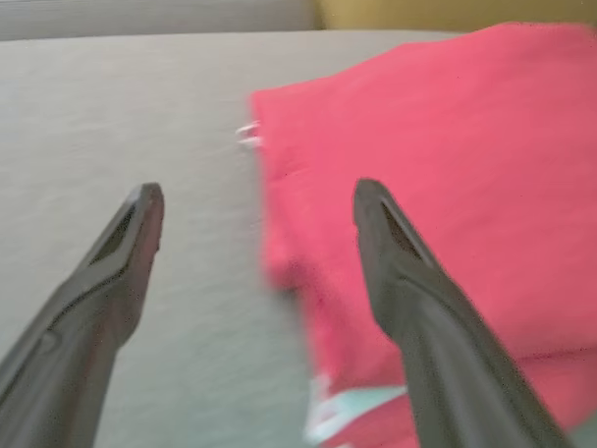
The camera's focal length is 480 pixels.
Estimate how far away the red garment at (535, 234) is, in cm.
19.1
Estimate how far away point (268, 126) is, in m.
0.21
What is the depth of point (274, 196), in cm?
19.1
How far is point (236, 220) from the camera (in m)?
0.22
